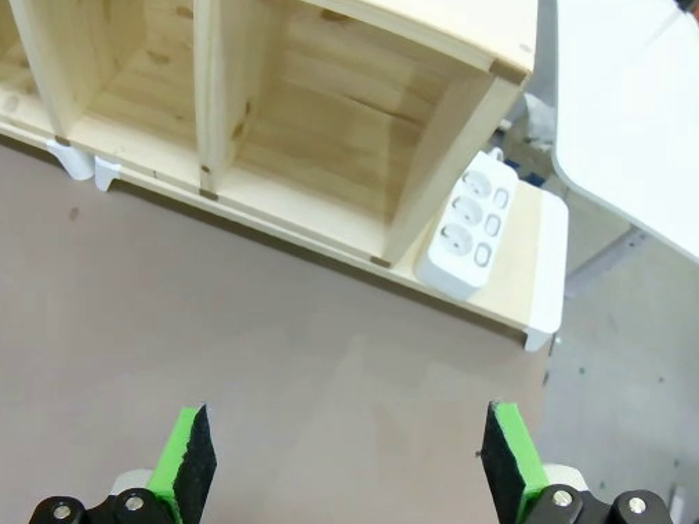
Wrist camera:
(1) How much distance separates the camera from the spot at pixel [119, 38]?
(A) 51.1 inches
(B) 31.5 inches
(C) 19.4 inches
Solution: (C) 19.4 inches
(2) How much distance separates the camera from the spot at pixel [417, 101]?
(A) 21.4 inches
(B) 35.2 inches
Solution: (A) 21.4 inches
(3) How much distance separates the camera from the spot at pixel [108, 220]?
(A) 20.5 inches
(B) 9.6 inches
Solution: (A) 20.5 inches
(4) How much distance separates the camera from the spot at pixel [261, 101]?
(A) 20.6 inches
(B) 38.3 inches
Solution: (A) 20.6 inches
(5) How much distance separates the camera from the spot at pixel [452, 217]?
(A) 20.6 inches
(B) 35.5 inches
(C) 105.2 inches
(D) 61.1 inches
Solution: (A) 20.6 inches
